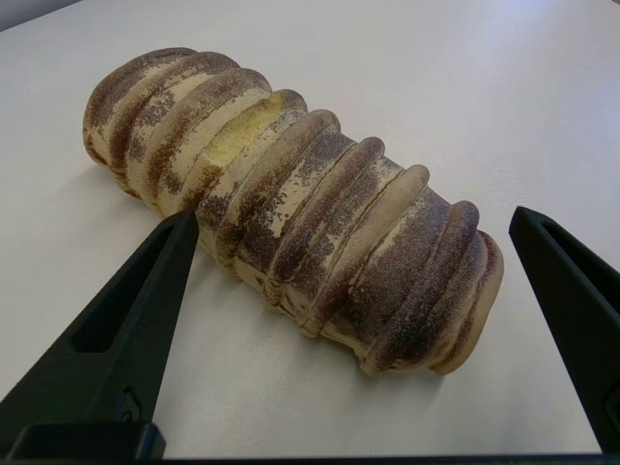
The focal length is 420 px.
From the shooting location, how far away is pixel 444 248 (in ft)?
0.39

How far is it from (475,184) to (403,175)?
8.2 centimetres

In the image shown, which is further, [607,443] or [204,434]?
[204,434]

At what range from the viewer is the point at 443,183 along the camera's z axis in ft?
0.63

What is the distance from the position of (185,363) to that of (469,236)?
96 millimetres

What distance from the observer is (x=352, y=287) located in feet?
0.38

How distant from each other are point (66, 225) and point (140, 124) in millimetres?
50

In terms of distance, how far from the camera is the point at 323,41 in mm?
240

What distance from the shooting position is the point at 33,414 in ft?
0.21

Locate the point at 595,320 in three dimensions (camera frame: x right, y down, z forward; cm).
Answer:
(5.8, 1.8, 8.1)

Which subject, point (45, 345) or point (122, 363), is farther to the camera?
point (45, 345)

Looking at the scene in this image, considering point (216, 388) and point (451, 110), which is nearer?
point (216, 388)

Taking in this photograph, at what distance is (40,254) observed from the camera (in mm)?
148

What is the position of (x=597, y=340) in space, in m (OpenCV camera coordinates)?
(0.058, 0.022, 0.080)

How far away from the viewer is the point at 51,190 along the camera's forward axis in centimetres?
16.3

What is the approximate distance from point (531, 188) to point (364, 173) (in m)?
0.12

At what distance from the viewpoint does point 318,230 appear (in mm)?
119

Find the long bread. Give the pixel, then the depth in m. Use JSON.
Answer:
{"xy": [296, 206], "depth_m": 0.123}
